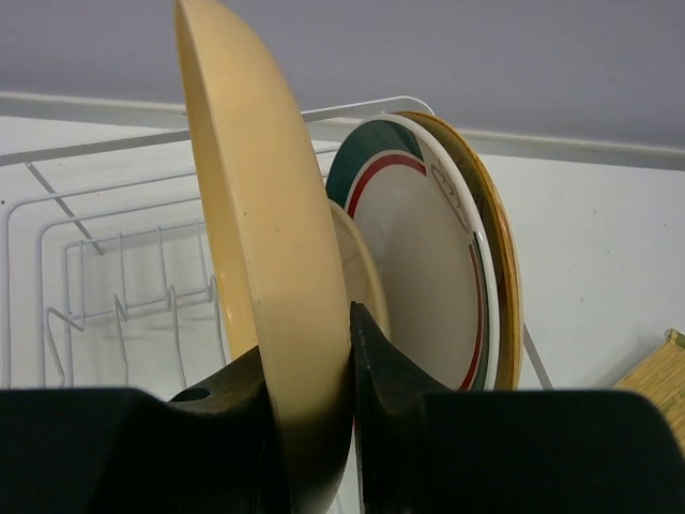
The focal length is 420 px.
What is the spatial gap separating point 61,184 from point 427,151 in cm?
34.2

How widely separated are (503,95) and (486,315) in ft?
1.099

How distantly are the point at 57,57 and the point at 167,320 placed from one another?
0.269 metres

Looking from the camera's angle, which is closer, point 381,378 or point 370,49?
point 381,378

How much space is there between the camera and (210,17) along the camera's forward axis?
0.323 feet

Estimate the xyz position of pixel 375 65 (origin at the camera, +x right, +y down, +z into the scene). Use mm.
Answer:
(29, -182, 395)

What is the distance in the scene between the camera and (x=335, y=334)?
9.3 centimetres

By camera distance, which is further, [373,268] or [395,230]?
[395,230]

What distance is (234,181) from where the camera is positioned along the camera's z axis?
0.271 ft

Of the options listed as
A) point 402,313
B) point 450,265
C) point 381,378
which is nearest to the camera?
point 381,378

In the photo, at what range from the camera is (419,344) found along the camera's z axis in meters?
0.238

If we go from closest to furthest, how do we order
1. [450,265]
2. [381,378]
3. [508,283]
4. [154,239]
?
[381,378]
[508,283]
[450,265]
[154,239]

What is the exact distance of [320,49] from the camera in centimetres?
37.7

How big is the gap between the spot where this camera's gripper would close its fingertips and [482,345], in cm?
7.7

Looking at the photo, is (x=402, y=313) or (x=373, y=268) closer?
(x=373, y=268)

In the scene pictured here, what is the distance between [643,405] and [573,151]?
1.680ft

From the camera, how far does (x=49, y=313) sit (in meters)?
0.330

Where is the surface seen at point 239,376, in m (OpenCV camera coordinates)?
(-0.021, 0.024, 0.086)

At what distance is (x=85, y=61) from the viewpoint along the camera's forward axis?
39.0 centimetres

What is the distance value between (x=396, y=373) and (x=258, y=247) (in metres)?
0.038

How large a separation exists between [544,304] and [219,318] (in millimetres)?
287

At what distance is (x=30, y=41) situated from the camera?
37.0 cm

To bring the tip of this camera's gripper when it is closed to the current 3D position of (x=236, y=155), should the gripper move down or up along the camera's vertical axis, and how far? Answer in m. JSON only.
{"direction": "up", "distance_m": 0.040}

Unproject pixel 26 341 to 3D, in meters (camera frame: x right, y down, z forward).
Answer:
(-0.243, 0.062, 0.319)

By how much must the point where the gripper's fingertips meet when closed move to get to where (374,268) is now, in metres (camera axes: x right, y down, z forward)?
(0.020, -0.015, 0.068)

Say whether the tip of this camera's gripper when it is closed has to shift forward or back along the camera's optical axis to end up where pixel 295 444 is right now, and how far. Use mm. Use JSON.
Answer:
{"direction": "back", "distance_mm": 63}

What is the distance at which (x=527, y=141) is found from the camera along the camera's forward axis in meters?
0.467
